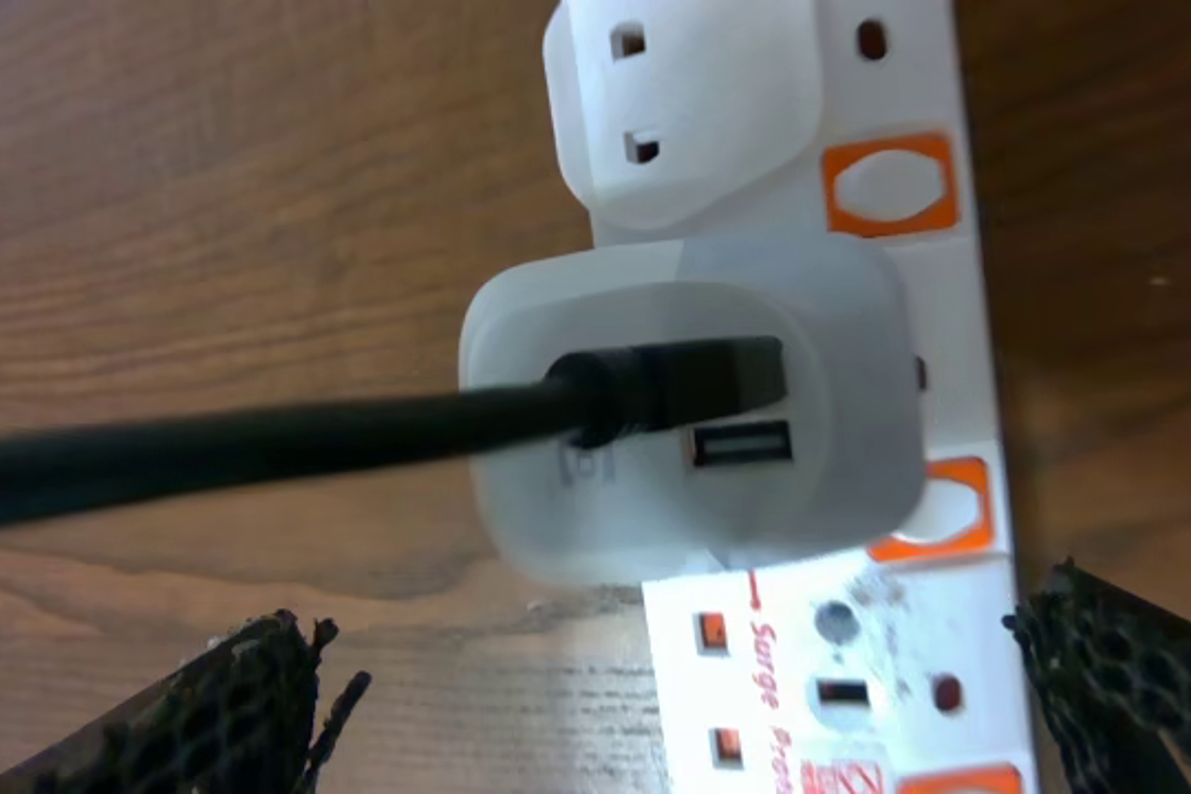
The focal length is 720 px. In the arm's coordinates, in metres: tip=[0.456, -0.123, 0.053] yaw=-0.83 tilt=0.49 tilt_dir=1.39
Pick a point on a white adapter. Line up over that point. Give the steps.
White adapter: pixel (786, 484)
Spot straight below the gripper: (714, 569)
Offset right in the picture ≈ 0.018 m
Offset up in the picture ≈ 0.023 m
Picture right, in the arm's axes = (cos(yaw), sin(yaw)) = (cos(-0.83), sin(-0.83)) = (0.675, -0.738)
Picture up, in the arm's axes = (-sin(yaw), cos(yaw)) = (0.738, 0.675)
Move = offset right * picture right + offset up * picture up = 0.018 * (0.675, -0.738) + 0.023 * (0.738, 0.675) = (0.029, 0.002) m
Target = tip + move = (0.456, -0.123) + (0.029, 0.002) = (0.485, -0.121) m
Length of the move = sqrt(0.029^2 + 0.002^2) = 0.029 m
Lined up to begin with (within 0.02 m)? 0.029 >= 0.02, so no
